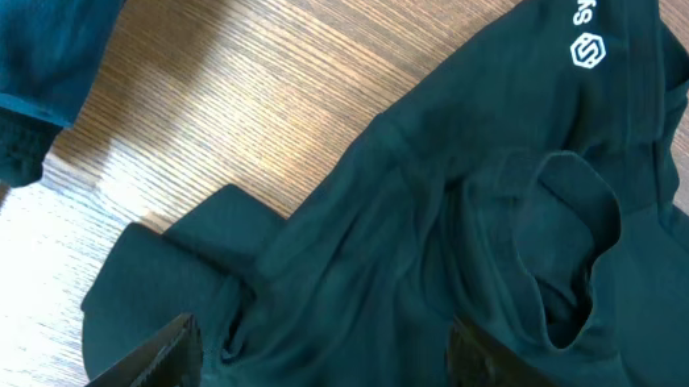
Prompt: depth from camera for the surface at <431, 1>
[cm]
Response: 23

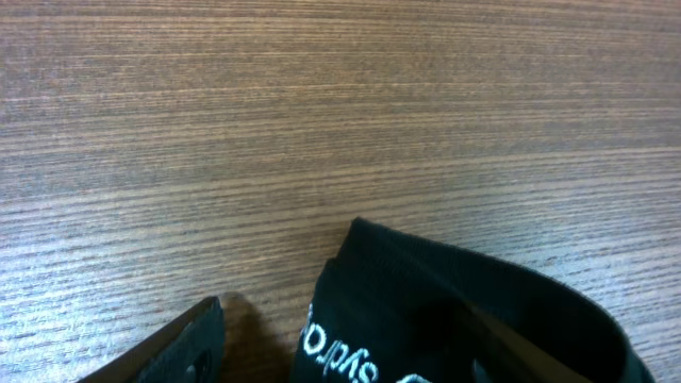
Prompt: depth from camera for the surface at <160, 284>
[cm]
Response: 10

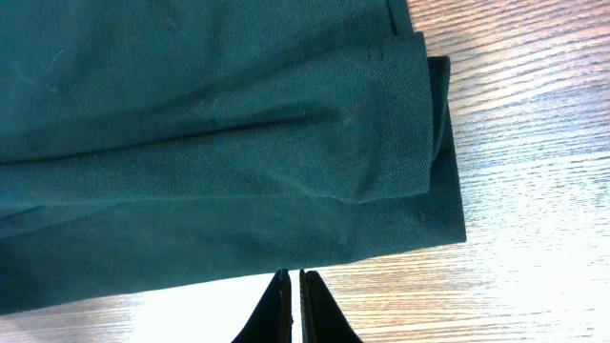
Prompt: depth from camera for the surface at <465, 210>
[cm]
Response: 16

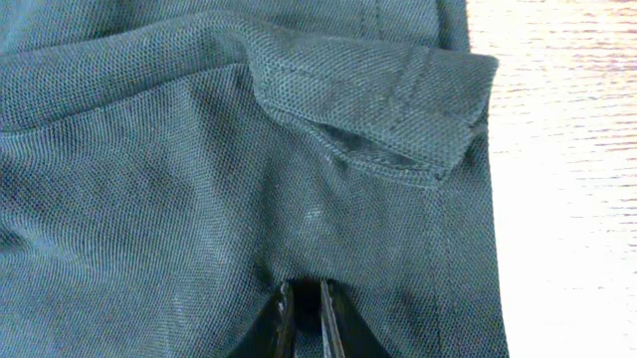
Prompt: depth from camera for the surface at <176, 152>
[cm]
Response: 9

